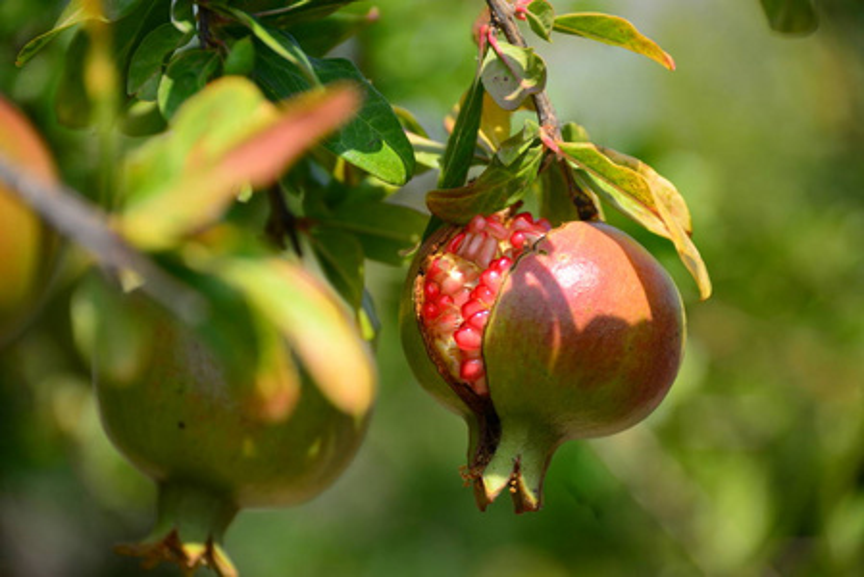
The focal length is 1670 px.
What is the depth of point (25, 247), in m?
0.38
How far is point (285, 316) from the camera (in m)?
0.32
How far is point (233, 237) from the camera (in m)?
0.34
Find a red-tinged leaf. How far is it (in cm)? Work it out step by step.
Location: (222, 156)
Opposite edges: (120, 220), (347, 87)
Apparent size = √((347 − 120)² + (220 − 87)²) = 263 px
Actual size ≈ 5.2 cm
Depth = focal length × actual size ÷ apparent size = 1670 × 5.2 ÷ 263 = 33.0 cm
